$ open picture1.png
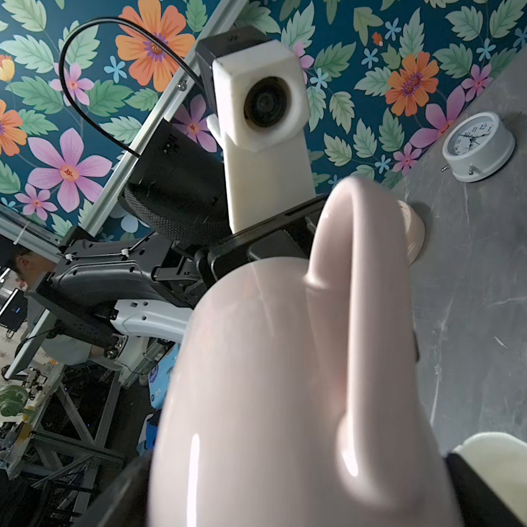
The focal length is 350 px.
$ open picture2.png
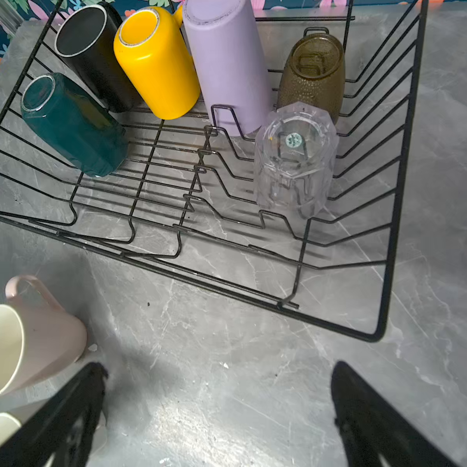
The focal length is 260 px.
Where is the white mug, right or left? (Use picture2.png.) Left.
